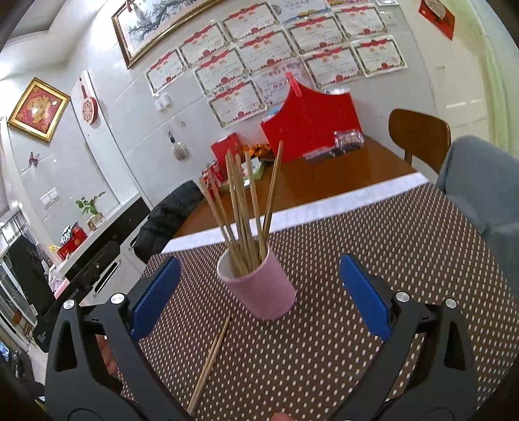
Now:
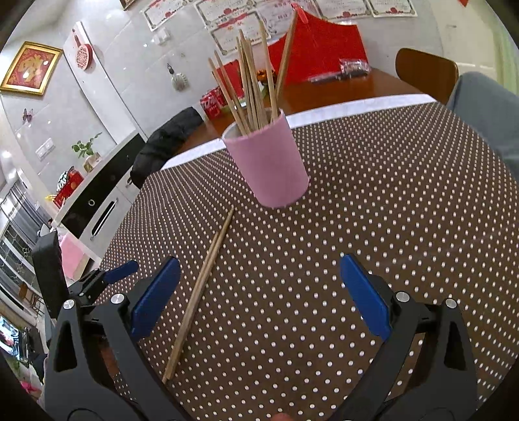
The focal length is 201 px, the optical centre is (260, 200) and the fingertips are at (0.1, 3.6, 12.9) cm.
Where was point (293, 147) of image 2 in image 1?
[280, 275]
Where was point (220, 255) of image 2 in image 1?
[219, 355]
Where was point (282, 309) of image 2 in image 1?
[272, 407]
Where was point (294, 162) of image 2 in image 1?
[281, 288]
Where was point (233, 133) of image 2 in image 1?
[227, 262]
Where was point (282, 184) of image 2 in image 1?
[271, 305]
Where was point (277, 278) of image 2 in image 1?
[269, 385]
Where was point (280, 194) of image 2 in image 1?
[269, 311]
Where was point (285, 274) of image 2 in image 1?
[276, 382]
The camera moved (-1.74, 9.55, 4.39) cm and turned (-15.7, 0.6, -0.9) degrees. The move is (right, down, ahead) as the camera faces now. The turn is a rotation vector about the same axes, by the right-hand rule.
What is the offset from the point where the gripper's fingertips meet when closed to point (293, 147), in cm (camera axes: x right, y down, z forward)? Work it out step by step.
Match in image 1: (280, 275)
Lens distortion: too large to triangulate
Depth ≈ 23.2 cm
Right of the camera = (x - centre x) · depth / focal length = (293 - 260) · 23.2 / 201 = 3.8 cm
Down from the camera = (y - centre y) · depth / focal length = (147 - 200) · 23.2 / 201 = -6.1 cm
Offset = (right, down, depth) - fingertips = (3.8, -6.1, 23.2) - (0.1, 3.6, 12.9) = (3.7, -9.7, 10.3) cm
Is that point where the fingertips would close? no
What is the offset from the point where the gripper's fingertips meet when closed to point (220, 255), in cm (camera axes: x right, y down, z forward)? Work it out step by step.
Match in image 1: (219, 355)
Lens distortion: too large to triangulate
Depth ≈ 24.7 cm
Right of the camera ≈ -5.1 cm
Down from the camera ≈ 7.1 cm
Offset = (right, down, depth) - fingertips = (-5.1, 7.1, 24.7) - (0.1, 3.6, 12.9) = (-5.2, 3.5, 11.8) cm
Is that point where the fingertips would close? no
